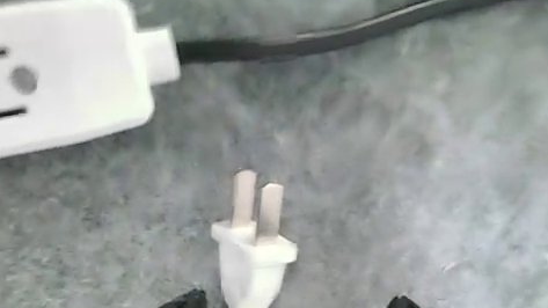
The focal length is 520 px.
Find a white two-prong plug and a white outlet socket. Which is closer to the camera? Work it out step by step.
White two-prong plug: at (250, 259), depth ≈ 13.2 cm
White outlet socket: at (21, 59), depth ≈ 10.7 cm
Comparison: 10.7 < 13.2
Closer to the camera: white outlet socket
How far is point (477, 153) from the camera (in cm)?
15.4
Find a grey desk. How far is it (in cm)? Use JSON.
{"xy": [472, 178], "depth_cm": 15.5}
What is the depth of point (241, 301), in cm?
13.8
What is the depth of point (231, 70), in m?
0.14
